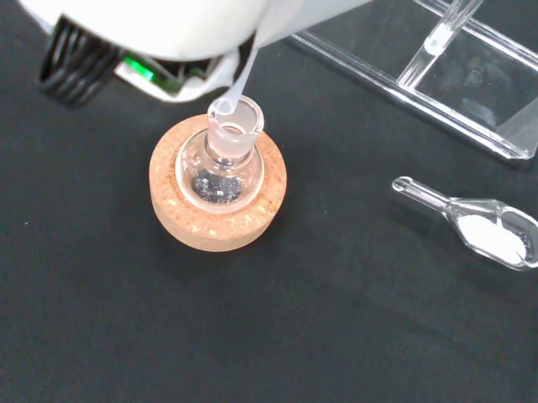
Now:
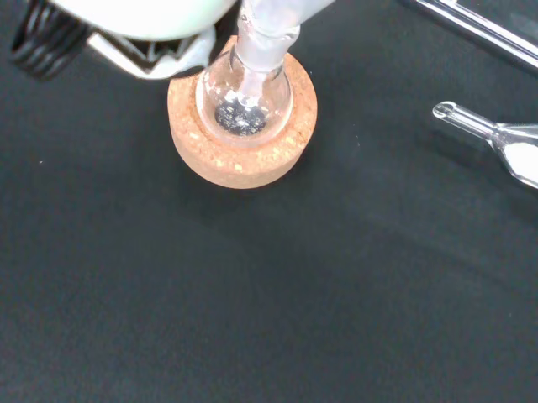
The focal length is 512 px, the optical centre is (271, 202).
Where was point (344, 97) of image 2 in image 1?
[312, 170]
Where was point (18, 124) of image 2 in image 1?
[8, 188]
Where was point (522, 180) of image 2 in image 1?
[475, 250]
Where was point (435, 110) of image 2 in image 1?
[394, 184]
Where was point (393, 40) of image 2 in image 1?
[358, 120]
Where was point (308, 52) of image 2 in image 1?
[280, 127]
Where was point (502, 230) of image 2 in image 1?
[457, 295]
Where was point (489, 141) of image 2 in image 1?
[443, 213]
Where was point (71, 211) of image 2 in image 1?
[52, 271]
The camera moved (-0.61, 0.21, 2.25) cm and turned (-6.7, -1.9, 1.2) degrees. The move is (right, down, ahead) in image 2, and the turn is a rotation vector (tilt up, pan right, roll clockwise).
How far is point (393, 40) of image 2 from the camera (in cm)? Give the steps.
Same point in image 1: (358, 120)
Lens distortion: small
With the camera's turn undone = (358, 120) rotated by (6.7, 1.9, -1.2) degrees = (376, 54)
Disparity in x = 376 - 393 = -17 px
Pixels from centre = 376 - 271 = 105 px
Depth = (focal length * move right - pixels from centre * move ahead) / disparity = (512 * (-0.61) - 105 * 2.25) / (-17) = (-312.32 - 236.25) / (-17) = -548.57 / (-17) = 32.3 cm
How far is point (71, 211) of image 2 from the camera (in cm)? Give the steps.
Same point in image 1: (52, 271)
Lens distortion: small
With the camera's turn undone = (52, 271) rotated by (6.7, 1.9, -1.2) degrees = (75, 214)
Disparity in x = 75 - 71 = 4 px, too small to triangulate
Depth by eye ~ 27.0 cm
